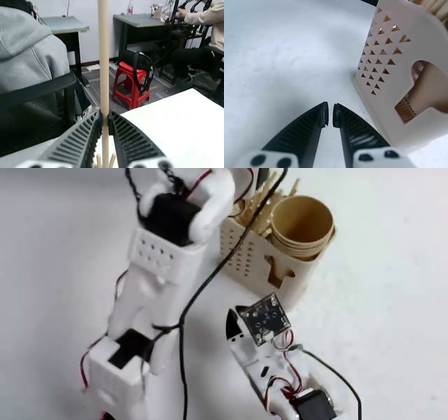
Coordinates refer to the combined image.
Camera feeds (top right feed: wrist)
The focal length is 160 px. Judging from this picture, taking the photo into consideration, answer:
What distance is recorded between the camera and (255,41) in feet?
0.98

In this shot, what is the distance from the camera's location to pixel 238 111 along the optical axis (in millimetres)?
217

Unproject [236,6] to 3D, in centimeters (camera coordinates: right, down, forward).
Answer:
(-23.5, -17.8, 35.8)

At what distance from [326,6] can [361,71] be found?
9.45 inches

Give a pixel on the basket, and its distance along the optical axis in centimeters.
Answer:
(405, 52), 14.1 centimeters

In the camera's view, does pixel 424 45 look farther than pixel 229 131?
No

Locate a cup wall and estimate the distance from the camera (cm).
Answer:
(427,87), 13.5 cm

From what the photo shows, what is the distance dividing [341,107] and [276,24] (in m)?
0.29

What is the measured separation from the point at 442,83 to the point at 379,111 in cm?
10.5

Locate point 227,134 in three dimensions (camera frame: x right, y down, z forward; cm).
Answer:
(-14.2, 6.3, 19.9)

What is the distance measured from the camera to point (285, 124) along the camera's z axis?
0.702 feet

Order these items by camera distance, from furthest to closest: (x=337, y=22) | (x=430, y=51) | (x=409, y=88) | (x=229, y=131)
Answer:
(x=337, y=22) > (x=229, y=131) > (x=409, y=88) > (x=430, y=51)

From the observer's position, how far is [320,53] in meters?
0.30

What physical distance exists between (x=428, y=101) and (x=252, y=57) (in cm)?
27.4

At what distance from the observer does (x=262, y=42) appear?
11.82 inches

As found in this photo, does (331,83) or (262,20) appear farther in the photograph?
(262,20)

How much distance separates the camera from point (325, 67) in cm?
27.9

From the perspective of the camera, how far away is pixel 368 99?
0.769ft

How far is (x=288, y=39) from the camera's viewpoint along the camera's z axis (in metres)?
0.31
